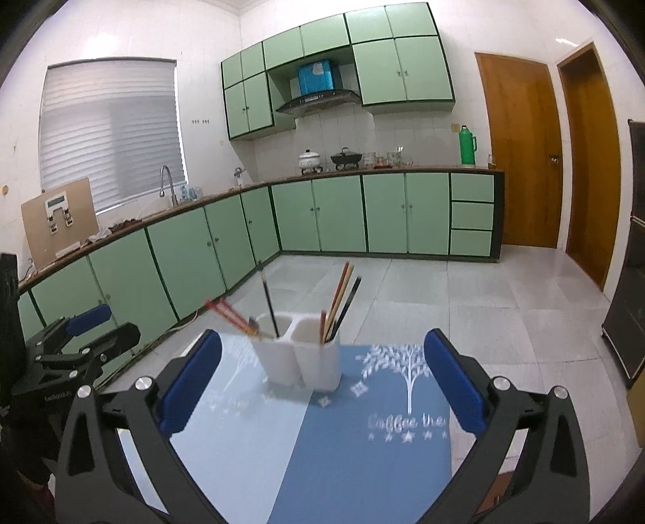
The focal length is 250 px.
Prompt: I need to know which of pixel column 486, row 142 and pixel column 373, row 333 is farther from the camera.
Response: pixel column 486, row 142

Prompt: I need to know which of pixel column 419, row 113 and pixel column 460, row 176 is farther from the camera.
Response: pixel column 419, row 113

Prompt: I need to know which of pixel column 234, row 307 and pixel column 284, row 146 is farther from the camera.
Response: pixel column 284, row 146

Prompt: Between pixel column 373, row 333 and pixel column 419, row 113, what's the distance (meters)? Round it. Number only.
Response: 2.1

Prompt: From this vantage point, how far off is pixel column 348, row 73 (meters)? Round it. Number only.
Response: 2.0

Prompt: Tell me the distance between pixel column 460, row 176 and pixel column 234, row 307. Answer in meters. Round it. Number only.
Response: 2.0

